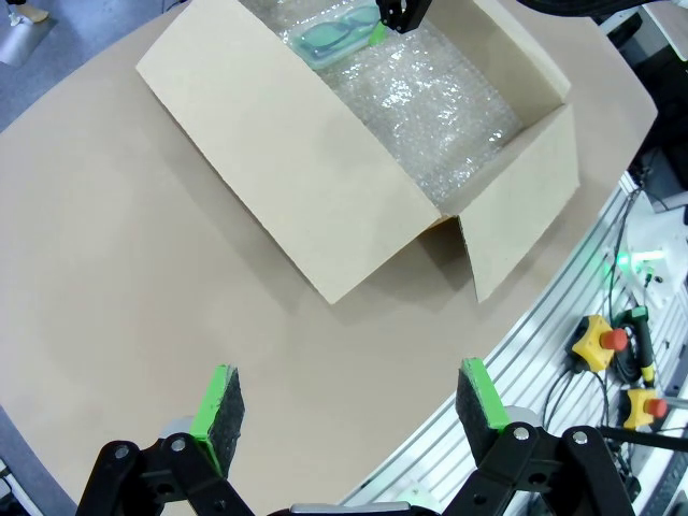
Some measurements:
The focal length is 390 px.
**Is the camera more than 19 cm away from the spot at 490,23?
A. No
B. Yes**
B

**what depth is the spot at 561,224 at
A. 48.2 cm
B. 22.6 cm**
A

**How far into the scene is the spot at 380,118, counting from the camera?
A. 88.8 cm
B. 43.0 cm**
B

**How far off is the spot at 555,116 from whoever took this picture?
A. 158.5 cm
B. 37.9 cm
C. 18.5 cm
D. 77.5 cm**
B

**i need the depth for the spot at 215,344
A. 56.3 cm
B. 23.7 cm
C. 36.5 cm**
C

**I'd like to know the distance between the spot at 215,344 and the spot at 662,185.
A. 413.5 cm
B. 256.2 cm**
B

